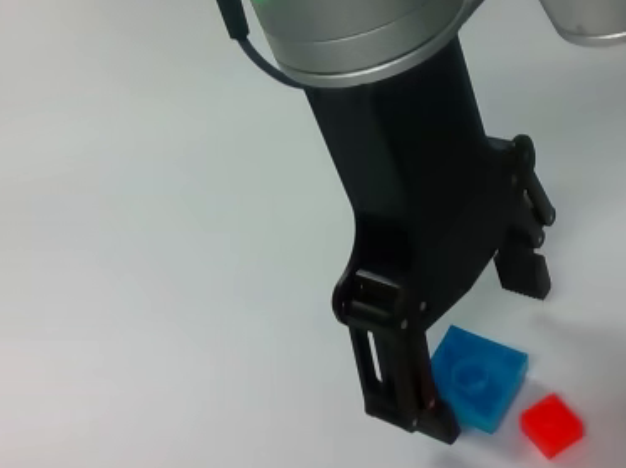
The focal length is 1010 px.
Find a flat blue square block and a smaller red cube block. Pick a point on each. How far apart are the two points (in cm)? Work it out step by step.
Flat blue square block: pixel (477, 381), depth ~ 36.9 cm
Smaller red cube block: pixel (549, 425), depth ~ 35.3 cm
Offset across the image ~ 2.5 cm
Depth offset = 36.9 - 35.3 = 1.6 cm
Straight-line distance = sqrt(offset across the image**2 + depth offset**2) = sqrt(2.5**2 + 1.6**2) = 3.0 cm
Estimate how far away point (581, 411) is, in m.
0.362
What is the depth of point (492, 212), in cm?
32.1
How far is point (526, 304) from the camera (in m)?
0.399
